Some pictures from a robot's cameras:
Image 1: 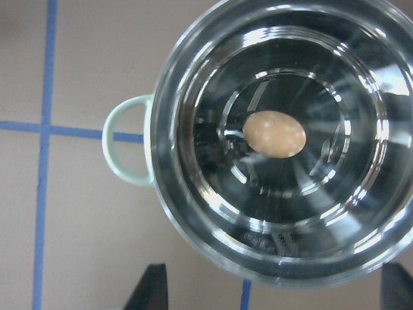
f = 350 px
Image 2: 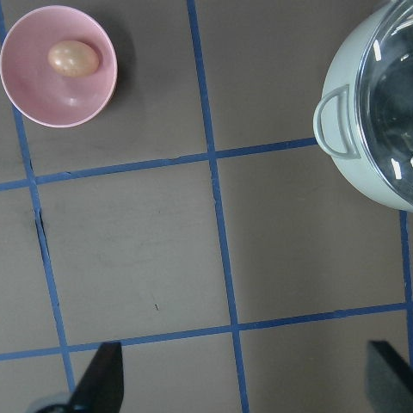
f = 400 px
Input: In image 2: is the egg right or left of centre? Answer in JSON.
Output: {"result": "left"}
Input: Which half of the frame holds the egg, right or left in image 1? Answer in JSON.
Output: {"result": "right"}
